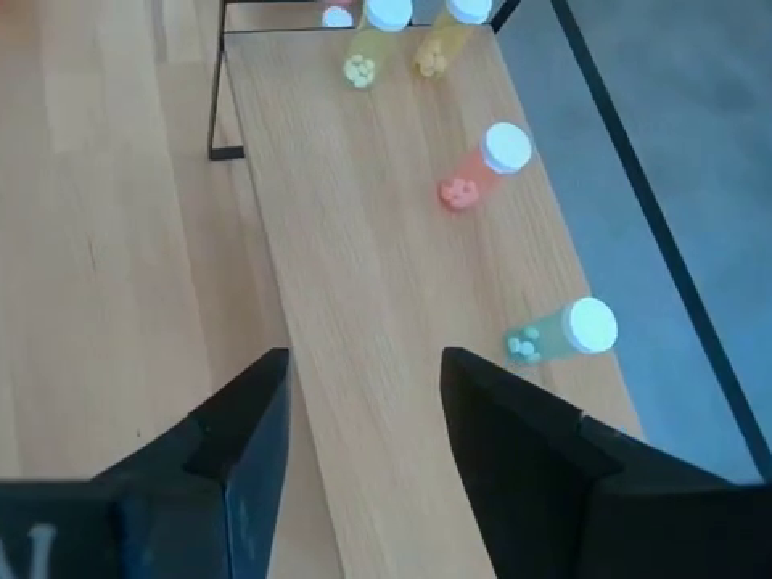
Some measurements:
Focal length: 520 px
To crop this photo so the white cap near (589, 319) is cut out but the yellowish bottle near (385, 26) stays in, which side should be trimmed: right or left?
right
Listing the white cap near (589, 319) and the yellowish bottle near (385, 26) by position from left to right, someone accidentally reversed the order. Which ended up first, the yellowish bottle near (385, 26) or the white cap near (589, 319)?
the white cap
